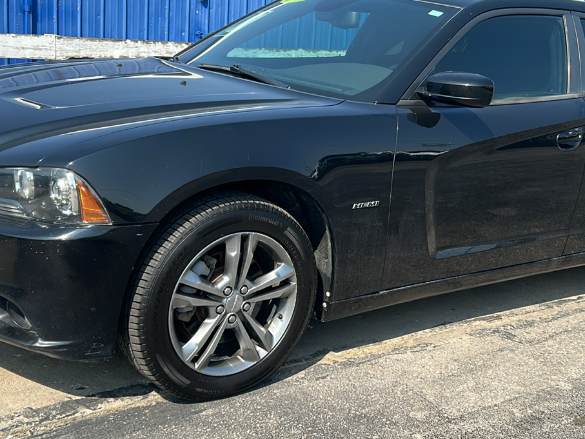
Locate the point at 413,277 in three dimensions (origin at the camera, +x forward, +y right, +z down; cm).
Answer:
(359, 54, 26)

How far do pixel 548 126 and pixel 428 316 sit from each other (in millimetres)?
1150

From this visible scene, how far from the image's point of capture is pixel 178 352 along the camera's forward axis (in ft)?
9.82

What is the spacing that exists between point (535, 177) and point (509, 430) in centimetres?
130

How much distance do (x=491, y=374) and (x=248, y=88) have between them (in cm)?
165

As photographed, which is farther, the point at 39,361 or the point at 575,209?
the point at 575,209

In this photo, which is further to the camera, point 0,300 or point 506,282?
point 506,282

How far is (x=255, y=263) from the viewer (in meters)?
3.19

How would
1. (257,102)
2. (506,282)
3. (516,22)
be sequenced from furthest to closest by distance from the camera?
(506,282) > (516,22) > (257,102)

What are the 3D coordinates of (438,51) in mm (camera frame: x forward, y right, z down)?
(3590, 661, -755)

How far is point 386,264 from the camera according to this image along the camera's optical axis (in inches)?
136

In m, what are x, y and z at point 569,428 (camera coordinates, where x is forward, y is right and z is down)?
(3.09, 1.07, 0.81)

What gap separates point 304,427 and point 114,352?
0.75 metres

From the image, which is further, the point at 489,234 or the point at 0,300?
the point at 489,234

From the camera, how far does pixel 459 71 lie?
12.0 feet

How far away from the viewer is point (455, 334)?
397 centimetres

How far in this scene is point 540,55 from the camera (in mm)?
3976

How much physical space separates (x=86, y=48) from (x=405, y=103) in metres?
9.18

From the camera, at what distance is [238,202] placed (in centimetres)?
298

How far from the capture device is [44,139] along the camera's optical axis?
279cm

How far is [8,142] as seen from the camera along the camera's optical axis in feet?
9.25

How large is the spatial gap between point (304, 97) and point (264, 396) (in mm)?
1250

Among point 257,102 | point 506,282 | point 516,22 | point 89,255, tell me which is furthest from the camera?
point 506,282
